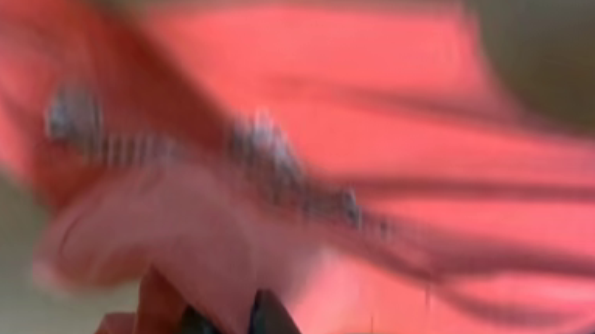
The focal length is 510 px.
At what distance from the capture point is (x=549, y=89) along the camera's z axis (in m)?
0.736

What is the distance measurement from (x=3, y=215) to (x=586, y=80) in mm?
782

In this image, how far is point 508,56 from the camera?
0.716 meters

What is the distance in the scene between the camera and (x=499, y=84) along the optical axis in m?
0.692

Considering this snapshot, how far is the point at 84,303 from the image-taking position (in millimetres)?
398

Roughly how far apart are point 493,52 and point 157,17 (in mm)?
455

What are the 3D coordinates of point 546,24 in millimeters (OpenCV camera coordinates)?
(360, -210, 772)

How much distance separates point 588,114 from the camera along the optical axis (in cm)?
75.9

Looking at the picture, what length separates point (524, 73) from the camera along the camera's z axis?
2.363 ft

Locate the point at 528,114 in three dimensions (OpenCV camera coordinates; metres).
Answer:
(0.302, -0.071, 0.702)

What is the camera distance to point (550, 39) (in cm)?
76.7

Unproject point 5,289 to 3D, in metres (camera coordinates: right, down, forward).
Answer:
(-0.228, 0.097, 0.373)

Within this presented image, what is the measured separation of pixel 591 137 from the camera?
74.8 cm

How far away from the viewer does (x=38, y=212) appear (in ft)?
1.303
